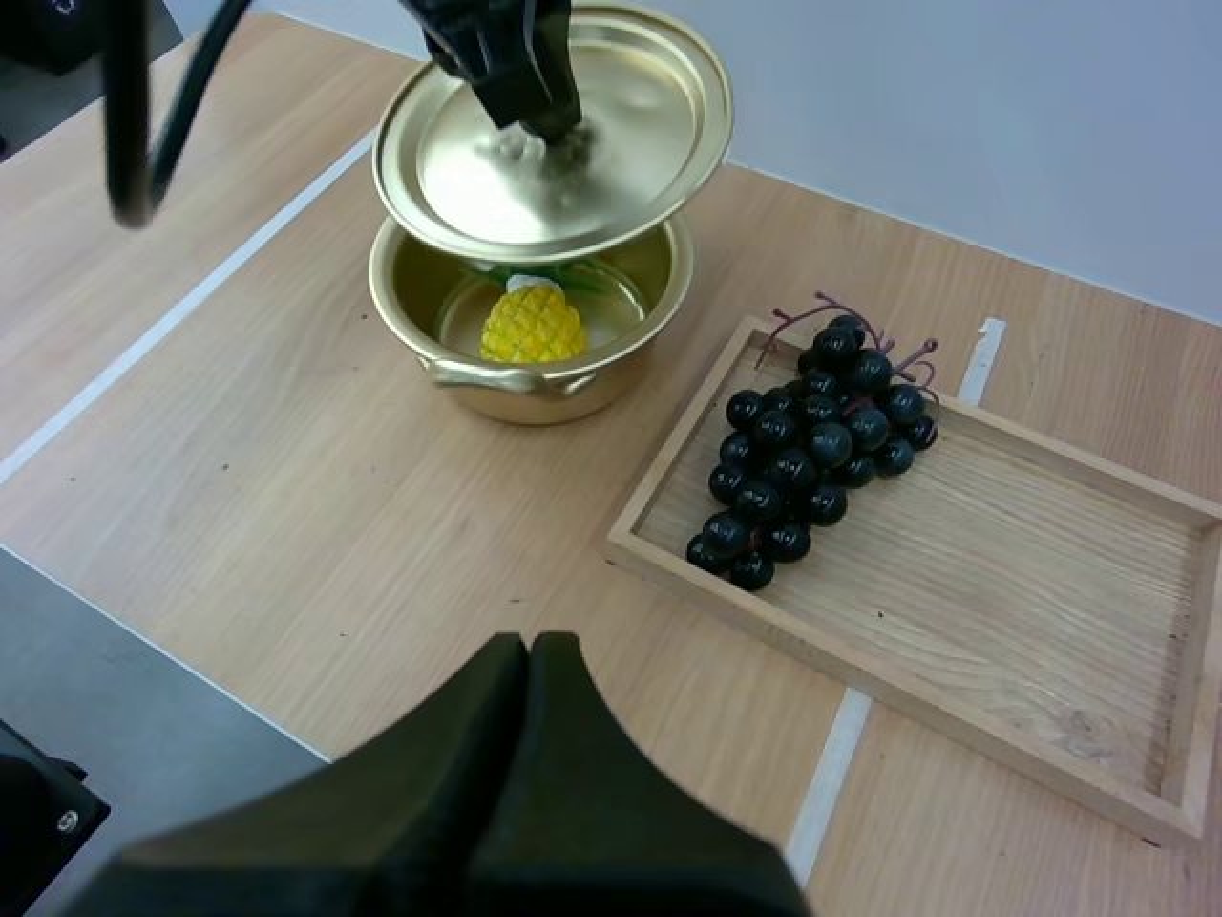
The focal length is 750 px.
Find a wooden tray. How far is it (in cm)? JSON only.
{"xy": [1020, 591], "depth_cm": 35.1}
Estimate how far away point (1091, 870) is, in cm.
29.8
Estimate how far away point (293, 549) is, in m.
0.375
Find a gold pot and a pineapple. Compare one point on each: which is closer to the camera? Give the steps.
Gold pot: pixel (434, 300), depth: about 42.7 cm
Pineapple: pixel (531, 325), depth: about 37.8 cm
Depths: 37.8 < 42.7
Closer: pineapple
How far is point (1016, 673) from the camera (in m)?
0.331
